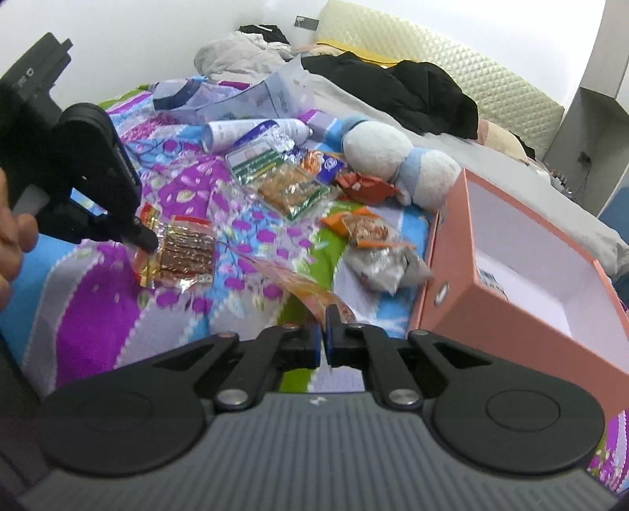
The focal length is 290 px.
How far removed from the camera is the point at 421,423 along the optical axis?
0.047 m

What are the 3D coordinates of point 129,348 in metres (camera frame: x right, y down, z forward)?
(-0.154, 0.086, 0.190)

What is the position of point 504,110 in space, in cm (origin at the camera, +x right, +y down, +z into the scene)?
(125.0, -89.3, 153.2)

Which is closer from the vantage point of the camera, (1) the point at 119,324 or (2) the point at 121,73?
(1) the point at 119,324

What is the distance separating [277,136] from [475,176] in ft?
1.116

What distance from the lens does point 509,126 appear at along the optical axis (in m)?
1.572

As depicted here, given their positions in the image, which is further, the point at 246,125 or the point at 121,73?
the point at 121,73

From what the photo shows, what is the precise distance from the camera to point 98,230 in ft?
0.579

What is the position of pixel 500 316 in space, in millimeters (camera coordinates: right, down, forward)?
(136, 55, 184)

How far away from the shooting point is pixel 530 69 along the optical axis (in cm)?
136.3

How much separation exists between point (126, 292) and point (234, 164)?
247mm

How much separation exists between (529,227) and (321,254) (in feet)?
1.206

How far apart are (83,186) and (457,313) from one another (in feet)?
0.931

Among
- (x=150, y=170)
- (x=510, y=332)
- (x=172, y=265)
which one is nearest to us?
(x=510, y=332)

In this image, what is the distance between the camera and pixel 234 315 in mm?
237

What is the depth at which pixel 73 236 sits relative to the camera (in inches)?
6.54

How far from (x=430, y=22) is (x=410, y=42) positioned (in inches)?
9.85

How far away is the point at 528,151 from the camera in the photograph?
1.174 meters

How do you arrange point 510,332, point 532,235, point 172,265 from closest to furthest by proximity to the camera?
point 510,332 < point 172,265 < point 532,235

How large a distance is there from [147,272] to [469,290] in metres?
0.255

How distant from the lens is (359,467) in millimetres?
37

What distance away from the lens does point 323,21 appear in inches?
62.89

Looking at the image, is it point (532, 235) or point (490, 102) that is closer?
point (532, 235)
